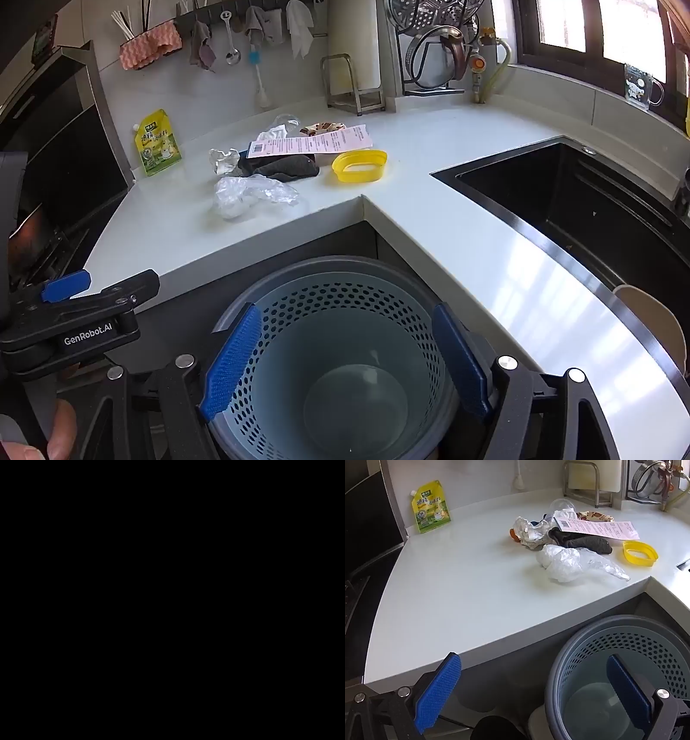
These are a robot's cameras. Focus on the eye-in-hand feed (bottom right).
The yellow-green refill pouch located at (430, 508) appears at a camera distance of 539 millimeters.
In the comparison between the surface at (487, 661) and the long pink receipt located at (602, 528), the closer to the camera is the surface at (487, 661).
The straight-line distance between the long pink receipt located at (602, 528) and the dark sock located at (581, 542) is 83 millimeters.
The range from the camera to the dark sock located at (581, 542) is 292 millimeters.
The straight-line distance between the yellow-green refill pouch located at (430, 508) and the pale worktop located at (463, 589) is 465 millimeters.
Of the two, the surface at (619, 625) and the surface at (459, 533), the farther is the surface at (459, 533).
